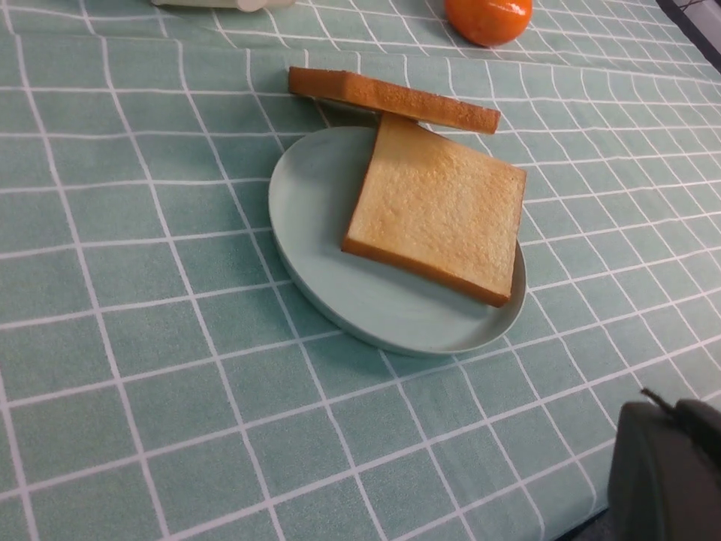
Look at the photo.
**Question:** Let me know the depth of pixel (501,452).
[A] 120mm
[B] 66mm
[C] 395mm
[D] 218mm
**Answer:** [C] 395mm

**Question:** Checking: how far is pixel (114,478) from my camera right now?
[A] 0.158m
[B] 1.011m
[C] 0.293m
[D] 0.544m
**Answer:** [C] 0.293m

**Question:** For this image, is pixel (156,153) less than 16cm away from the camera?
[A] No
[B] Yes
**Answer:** [A] No

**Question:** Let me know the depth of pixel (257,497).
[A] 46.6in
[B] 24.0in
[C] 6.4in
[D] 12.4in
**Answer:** [D] 12.4in

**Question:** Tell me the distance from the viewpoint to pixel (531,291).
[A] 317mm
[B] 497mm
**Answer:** [B] 497mm

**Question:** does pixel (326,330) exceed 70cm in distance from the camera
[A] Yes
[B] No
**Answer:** [B] No

